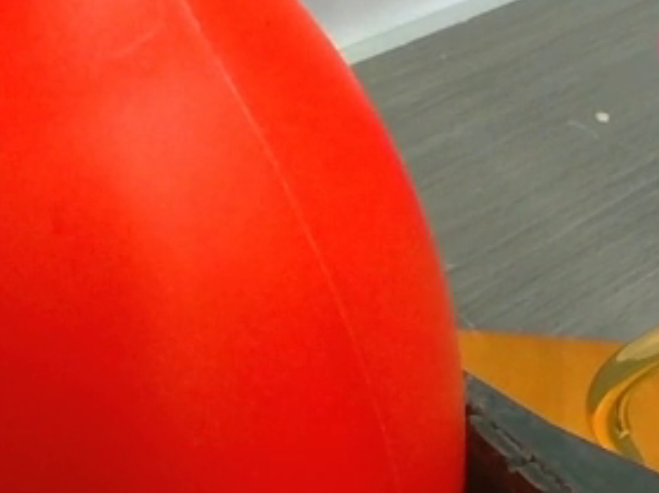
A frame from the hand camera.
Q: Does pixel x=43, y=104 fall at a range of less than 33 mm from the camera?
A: No.
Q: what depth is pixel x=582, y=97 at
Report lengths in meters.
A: About 0.63 m.
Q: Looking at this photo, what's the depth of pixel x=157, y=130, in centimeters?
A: About 7 cm.
